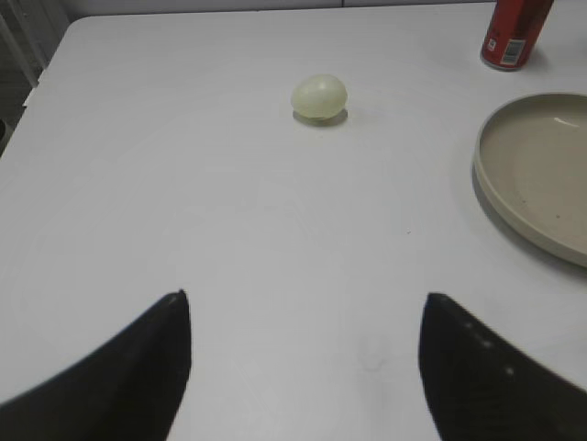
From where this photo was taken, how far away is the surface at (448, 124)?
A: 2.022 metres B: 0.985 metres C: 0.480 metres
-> C
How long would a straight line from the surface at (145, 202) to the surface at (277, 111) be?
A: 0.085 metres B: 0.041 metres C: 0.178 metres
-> C
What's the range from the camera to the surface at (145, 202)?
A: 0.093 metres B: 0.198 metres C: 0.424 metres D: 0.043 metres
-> C
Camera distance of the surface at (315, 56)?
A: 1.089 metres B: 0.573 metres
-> B
